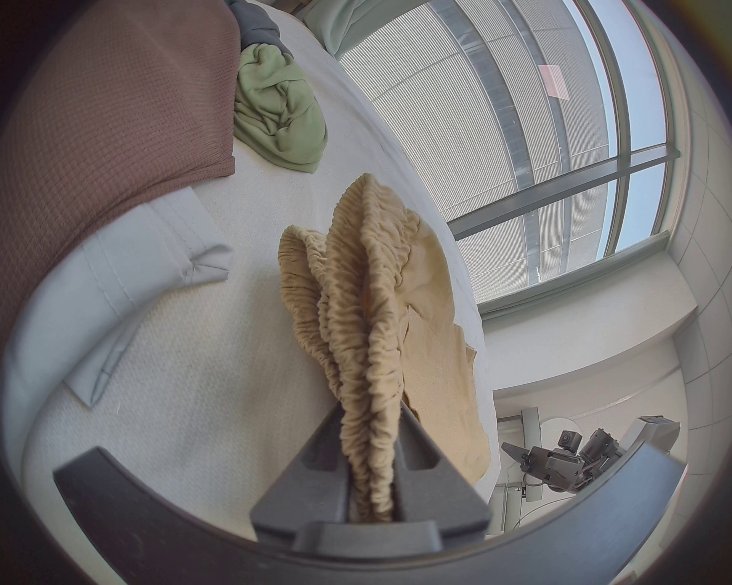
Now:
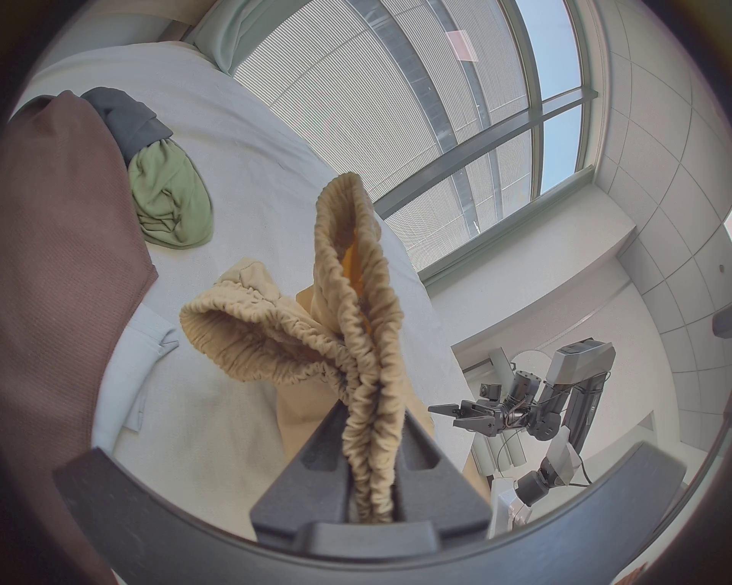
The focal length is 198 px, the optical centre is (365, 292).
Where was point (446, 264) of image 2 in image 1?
[498, 306]
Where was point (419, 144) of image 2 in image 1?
[496, 177]
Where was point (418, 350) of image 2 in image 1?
[474, 389]
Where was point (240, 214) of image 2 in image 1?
[344, 169]
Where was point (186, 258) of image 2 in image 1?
[278, 173]
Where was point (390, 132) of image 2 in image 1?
[473, 158]
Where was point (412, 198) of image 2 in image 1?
[482, 230]
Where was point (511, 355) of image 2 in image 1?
[543, 418]
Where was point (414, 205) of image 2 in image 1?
[481, 238]
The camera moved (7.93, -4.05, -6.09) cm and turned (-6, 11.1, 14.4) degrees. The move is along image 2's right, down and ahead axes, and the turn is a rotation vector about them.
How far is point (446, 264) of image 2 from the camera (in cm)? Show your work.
Same point in image 1: (498, 306)
Lens distortion: too large to triangulate
Estimated depth ≈ 203.0 cm
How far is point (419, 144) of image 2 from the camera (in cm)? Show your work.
Same point in image 1: (496, 177)
Lens distortion: too large to triangulate
Estimated depth ≈ 114.8 cm
